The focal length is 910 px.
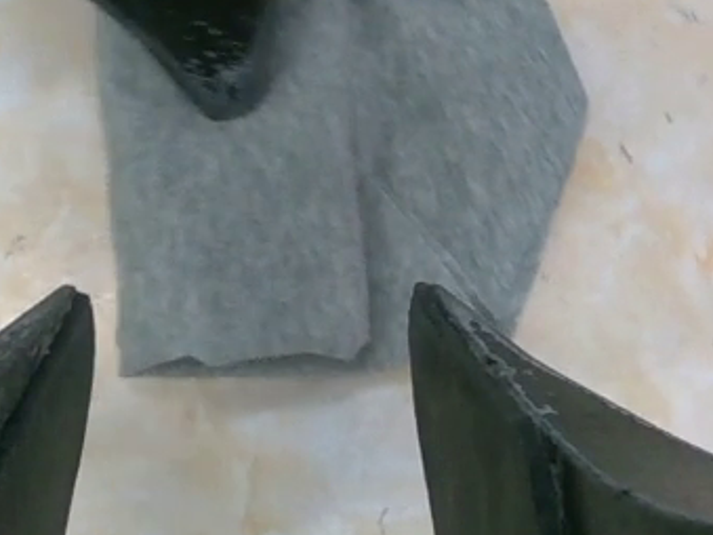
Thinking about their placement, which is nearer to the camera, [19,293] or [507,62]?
[19,293]

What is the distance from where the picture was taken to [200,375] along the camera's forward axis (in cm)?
21.3

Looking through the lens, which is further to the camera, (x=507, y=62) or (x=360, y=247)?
(x=507, y=62)

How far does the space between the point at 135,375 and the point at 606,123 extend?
0.144 meters

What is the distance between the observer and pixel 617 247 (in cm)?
25.0

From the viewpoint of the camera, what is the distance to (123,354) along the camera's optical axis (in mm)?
194

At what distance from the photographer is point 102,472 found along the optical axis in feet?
0.671

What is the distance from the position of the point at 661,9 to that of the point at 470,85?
7.2cm

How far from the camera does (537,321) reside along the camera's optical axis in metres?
0.240

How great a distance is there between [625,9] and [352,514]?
15.9 centimetres

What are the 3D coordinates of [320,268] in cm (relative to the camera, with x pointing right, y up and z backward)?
(-0.8, 0.0, -20.0)

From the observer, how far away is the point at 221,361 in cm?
18.9

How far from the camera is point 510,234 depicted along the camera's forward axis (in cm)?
23.8

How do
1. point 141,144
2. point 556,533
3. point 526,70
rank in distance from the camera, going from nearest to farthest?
point 556,533 → point 141,144 → point 526,70

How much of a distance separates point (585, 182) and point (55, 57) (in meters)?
0.143

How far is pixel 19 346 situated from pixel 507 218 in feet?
0.501

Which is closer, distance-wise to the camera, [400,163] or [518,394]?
[518,394]

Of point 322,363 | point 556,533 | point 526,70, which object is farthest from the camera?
point 526,70

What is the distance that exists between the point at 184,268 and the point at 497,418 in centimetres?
10.6

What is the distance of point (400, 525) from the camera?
222 millimetres

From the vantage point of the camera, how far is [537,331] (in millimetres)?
240

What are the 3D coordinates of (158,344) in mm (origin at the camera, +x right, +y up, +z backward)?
(-41, -16, -189)

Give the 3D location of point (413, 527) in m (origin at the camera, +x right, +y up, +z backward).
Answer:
(0.013, -0.061, -0.223)
